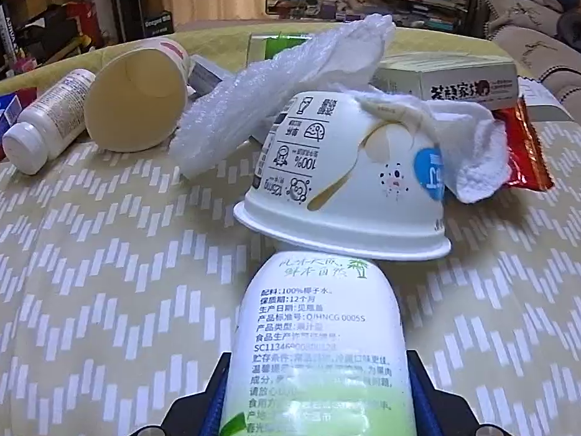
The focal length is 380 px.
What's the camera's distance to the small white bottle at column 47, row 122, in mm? Looks like 199mm.
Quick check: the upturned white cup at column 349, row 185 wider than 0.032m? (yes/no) yes
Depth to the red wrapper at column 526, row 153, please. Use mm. It's roughly 192mm from the lens.
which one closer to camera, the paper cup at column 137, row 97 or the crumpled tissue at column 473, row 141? Pretty sure it's the crumpled tissue.
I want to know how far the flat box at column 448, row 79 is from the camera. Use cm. Maybe 17.7cm.
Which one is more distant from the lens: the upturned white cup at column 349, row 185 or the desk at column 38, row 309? The desk is the farther one.
